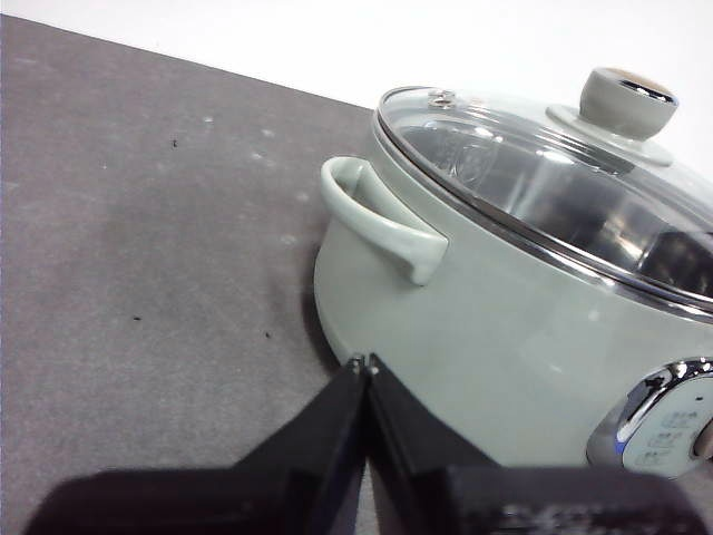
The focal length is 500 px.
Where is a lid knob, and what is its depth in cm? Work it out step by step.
Position in the image: (622, 103)
Edge pixels: (584, 86), (667, 121)
Span in pixels = sqrt((667 - 584)^2 + (121 - 86)^2) = 90 px
True span ≈ 4.4 cm
Depth = focal length * true span / span in pixels = 500 * 4.4 / 90 = 24.4 cm
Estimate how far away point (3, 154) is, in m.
0.38
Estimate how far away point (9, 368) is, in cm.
23.8
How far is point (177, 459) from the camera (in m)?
0.23
